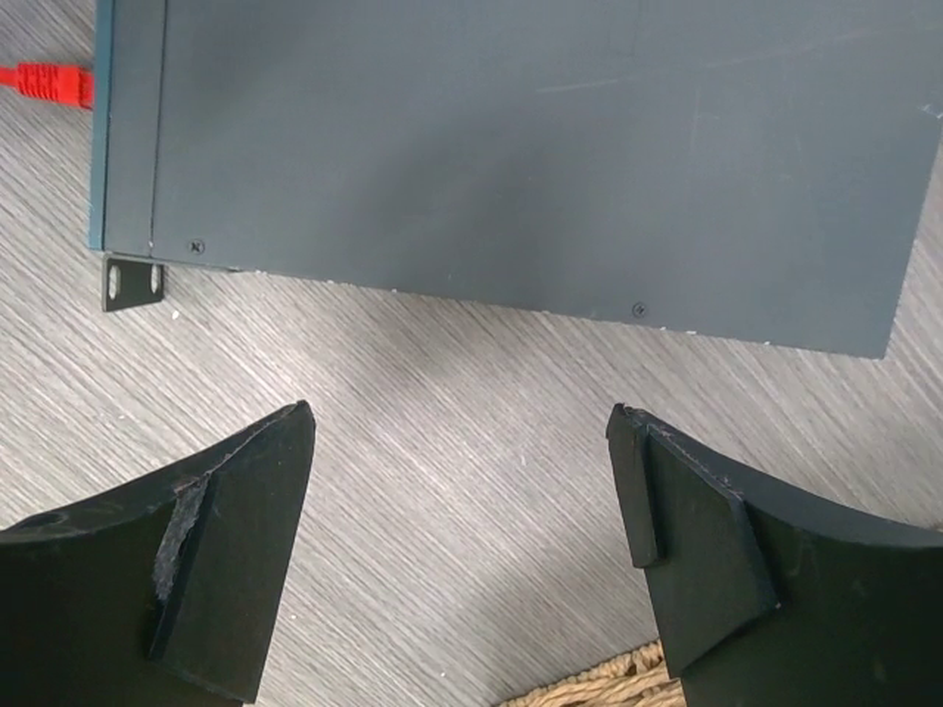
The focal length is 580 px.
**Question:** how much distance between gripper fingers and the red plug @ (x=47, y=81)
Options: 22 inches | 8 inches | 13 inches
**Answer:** 8 inches

